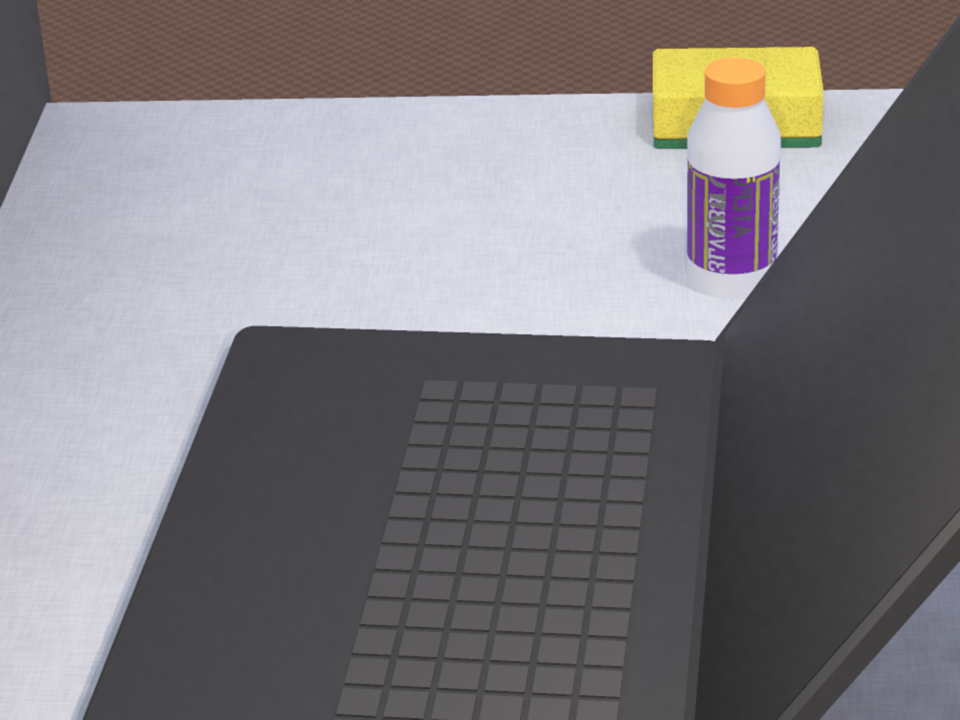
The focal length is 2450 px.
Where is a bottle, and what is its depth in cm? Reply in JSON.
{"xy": [732, 182], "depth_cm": 121.4}
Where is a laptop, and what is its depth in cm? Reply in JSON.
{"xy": [582, 493], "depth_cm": 109.0}
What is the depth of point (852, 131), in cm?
140.2
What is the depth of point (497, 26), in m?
3.736
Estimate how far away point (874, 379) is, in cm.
95.1
